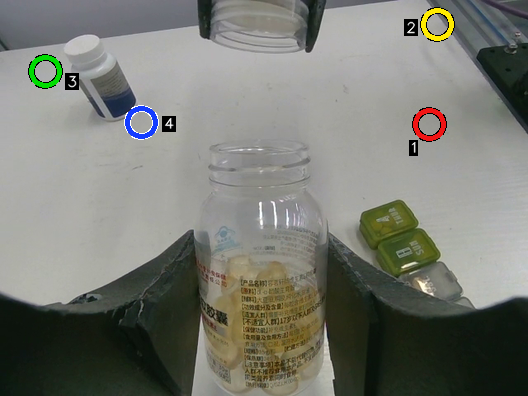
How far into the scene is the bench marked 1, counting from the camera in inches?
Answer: 13.9
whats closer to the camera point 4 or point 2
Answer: point 4
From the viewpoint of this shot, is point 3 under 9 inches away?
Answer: no
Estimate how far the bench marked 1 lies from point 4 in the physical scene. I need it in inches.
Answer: 13.2
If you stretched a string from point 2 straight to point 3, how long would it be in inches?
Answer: 22.8
